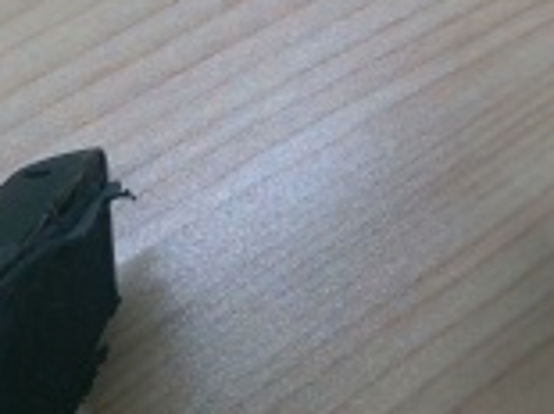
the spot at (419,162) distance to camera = 0.12 meters
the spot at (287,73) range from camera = 0.12 meters
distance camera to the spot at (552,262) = 0.11 meters
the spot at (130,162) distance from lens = 0.12 meters
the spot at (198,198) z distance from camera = 0.12 meters
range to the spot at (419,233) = 0.11 meters
